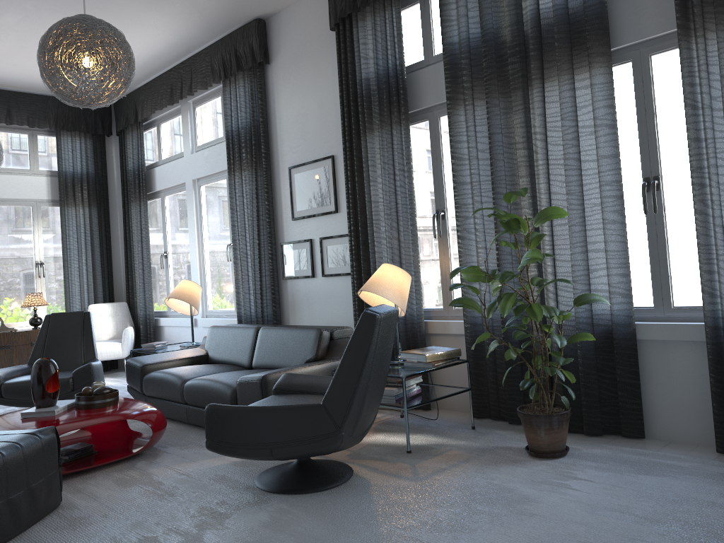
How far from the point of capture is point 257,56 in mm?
5599

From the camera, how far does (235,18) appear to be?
5.58 m

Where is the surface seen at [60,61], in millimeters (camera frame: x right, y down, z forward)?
(-1596, -980, 3316)

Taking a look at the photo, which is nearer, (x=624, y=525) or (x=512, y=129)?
(x=624, y=525)

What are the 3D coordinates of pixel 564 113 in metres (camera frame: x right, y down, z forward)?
(1.12, -0.74, 3.48)

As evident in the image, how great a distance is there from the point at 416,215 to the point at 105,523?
9.03 feet

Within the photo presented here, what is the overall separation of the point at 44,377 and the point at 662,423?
339cm

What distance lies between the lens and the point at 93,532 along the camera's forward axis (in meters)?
2.57

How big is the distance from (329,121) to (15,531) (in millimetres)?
3516

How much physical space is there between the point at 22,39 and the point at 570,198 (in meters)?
5.05

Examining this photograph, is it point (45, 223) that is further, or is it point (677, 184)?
point (45, 223)

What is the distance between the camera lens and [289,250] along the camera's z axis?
547 cm

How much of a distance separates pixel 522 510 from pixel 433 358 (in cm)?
124

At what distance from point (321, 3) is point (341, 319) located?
8.46 ft

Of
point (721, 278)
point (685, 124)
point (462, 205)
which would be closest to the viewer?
point (721, 278)

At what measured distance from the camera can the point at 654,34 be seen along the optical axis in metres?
3.23

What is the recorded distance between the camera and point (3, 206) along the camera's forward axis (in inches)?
277

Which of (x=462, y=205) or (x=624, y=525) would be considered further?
(x=462, y=205)

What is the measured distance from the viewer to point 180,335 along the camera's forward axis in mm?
6956

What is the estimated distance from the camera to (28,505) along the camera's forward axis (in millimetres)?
2657

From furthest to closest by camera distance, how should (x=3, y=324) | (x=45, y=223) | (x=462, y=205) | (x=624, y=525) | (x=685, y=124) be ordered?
1. (x=45, y=223)
2. (x=3, y=324)
3. (x=462, y=205)
4. (x=685, y=124)
5. (x=624, y=525)

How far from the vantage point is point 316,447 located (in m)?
2.68

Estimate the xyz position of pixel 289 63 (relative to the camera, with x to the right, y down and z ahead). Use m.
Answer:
(-0.63, -1.58, 5.43)
